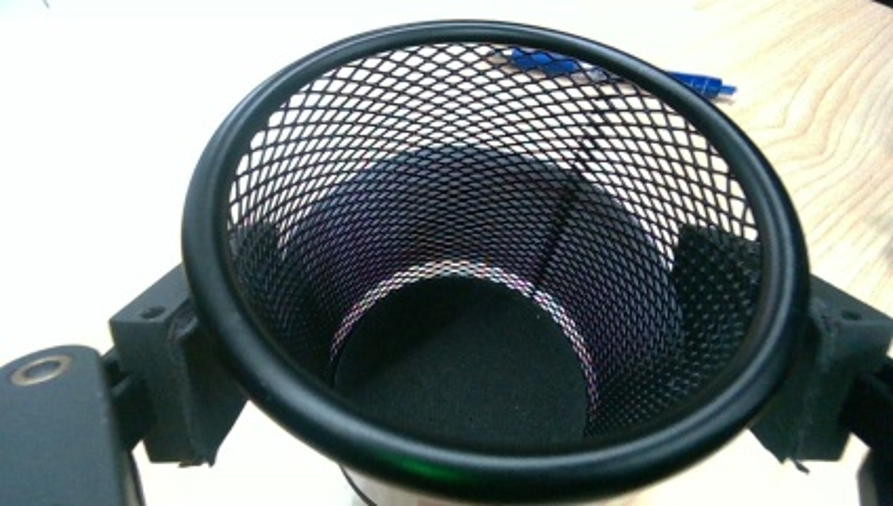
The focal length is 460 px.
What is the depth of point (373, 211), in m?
0.124
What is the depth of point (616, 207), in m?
0.112
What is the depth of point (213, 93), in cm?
26.6
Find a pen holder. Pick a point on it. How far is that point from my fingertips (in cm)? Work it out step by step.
Where the fingertips would meet: pixel (487, 261), depth ≈ 11.2 cm
Pen holder: pixel (493, 251), depth ≈ 14.5 cm
Forward = object depth - fingertip depth = 14.5 - 11.2 = 3.3 cm
Right of the fingertips ≈ 0.5 cm
Down from the fingertips ≈ -0.2 cm
Straight-line distance = √(forward² + right² + down²) = √(3.3² + 0.5² + (-0.2)²) = 3.3 cm
